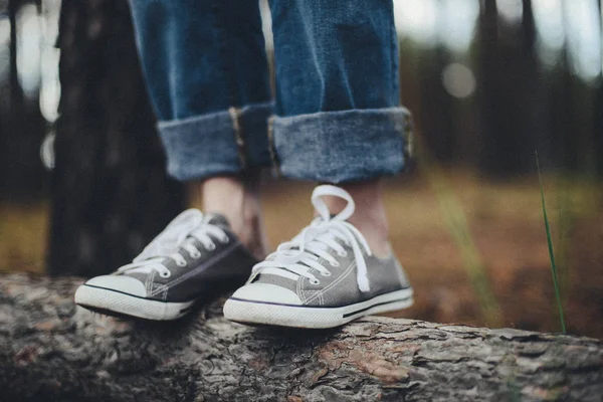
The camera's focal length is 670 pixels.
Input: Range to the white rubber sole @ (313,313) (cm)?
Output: around 75.8 cm
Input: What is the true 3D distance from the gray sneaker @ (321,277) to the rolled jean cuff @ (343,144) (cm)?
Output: around 17.0 cm
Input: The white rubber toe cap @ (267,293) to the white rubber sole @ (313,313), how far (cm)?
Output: around 5.7 cm
